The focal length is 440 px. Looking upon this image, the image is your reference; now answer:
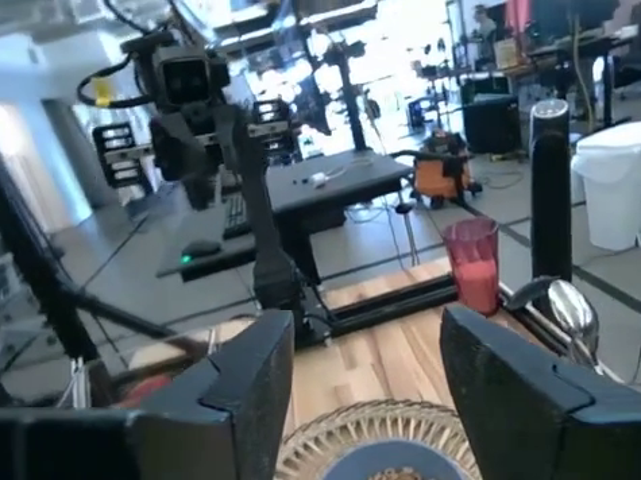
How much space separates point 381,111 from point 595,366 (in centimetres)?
421.0

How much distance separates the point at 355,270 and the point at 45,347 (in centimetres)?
221.4

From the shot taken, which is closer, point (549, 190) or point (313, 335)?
point (313, 335)

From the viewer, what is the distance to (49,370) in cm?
276.0

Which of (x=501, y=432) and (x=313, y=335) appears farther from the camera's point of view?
(x=313, y=335)

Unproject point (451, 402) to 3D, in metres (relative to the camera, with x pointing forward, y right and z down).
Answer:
(0.592, 0.178, 0.221)

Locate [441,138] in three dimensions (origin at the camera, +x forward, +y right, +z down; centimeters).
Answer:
(366.2, 101.5, -85.0)

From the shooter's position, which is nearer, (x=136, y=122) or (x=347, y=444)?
(x=136, y=122)

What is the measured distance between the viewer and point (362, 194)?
123.4 centimetres

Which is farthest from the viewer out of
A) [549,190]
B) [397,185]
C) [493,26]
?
[493,26]

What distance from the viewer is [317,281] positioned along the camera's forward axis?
4.351 ft

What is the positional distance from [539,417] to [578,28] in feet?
15.35

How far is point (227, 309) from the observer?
2851 mm

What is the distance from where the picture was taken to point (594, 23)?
12.329 feet

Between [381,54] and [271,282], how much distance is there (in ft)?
13.08

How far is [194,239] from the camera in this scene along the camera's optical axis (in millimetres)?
1339

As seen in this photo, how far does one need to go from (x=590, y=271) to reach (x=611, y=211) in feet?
1.20

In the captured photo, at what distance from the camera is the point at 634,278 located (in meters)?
2.05

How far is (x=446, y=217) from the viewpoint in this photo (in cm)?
339.6

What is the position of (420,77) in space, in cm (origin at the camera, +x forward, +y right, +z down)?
(431.2, 98.3, -159.7)

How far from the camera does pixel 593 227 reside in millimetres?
2411

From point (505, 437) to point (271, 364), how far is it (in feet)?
0.14

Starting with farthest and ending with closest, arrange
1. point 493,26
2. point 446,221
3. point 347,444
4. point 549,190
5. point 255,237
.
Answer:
point 493,26, point 446,221, point 549,190, point 255,237, point 347,444
